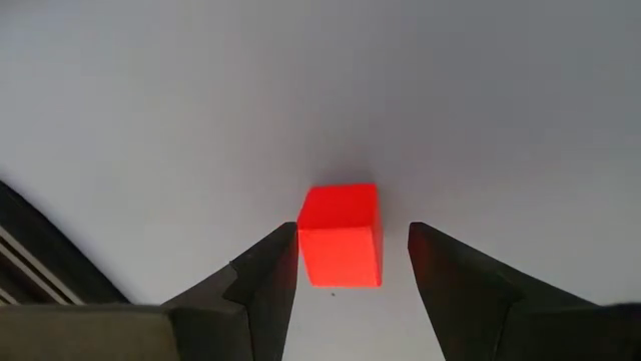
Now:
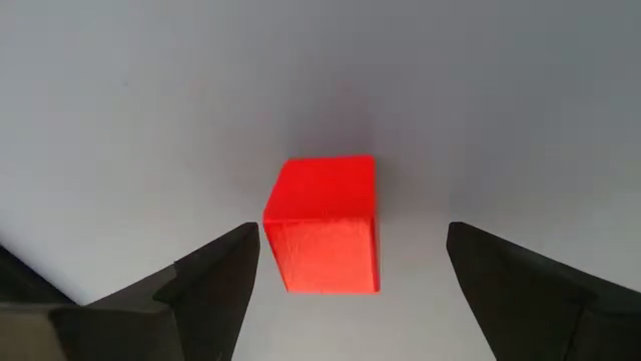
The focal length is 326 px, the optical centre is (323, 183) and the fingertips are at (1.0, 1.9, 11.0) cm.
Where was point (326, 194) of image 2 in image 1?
[340, 212]
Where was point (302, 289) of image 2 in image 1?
[324, 284]
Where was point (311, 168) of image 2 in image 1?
[330, 194]
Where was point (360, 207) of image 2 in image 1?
[365, 220]
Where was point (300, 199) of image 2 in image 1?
[322, 215]
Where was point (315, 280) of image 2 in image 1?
[333, 277]
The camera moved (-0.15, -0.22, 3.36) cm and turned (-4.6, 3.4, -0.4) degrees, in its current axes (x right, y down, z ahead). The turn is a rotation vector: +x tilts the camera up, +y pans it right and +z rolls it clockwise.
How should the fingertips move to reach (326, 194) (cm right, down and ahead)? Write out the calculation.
Same point in image 1: (340, 212)
Lens distortion: small
Corrected for the turn = (340, 212) rotated by (4.6, -3.4, 0.4) degrees = (320, 186)
Parallax in y = 186 − 194 = -8 px, too small to triangulate
Depth by eye ≈ 9.0 cm
Right of the camera = (x − centre x) × depth / focal length = (326 − 323) × 9.0 / 326 = 0.1 cm
Down from the camera = (y − centre y) × depth / focal length = (194 − 183) × 9.0 / 326 = 0.3 cm
Offset = (right, down, depth) − fingertips = (0.1, 0.3, 9.0) − (1.0, 1.9, 11.0) = (-0.9, -1.6, -2.0) cm
Is that point where the fingertips would close? no
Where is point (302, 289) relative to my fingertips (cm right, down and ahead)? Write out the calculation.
Same point in image 1: (324, 284)
Lens distortion: small
Corrected for the turn = (324, 284) rotated by (4.6, -3.4, 0.4) degrees = (304, 256)
Parallax in y = 256 − 289 = -33 px
Pixels from centre = 256 − 183 = 73 px
Depth = (focal length × move down − pixels from centre × move ahead) / parallax = (326 × (-0.22) − 73 × 3.36) / (-33) = (-71.72 − 245.28) / (-33) = -317 / (-33) = 9.6 cm
Right of the camera = (x − centre x) × depth / focal length = (302 − 323) × 9.6 / 326 = -0.6 cm
Down from the camera = (y − centre y) × depth / focal length = (289 − 183) × 9.6 / 326 = 3.1 cm
Offset = (right, down, depth) − fingertips = (-0.6, 3.1, 9.6) − (1.0, 1.9, 11.0) = (-1.6, 1.2, -1.4) cm
Is that point where the fingertips would close? yes
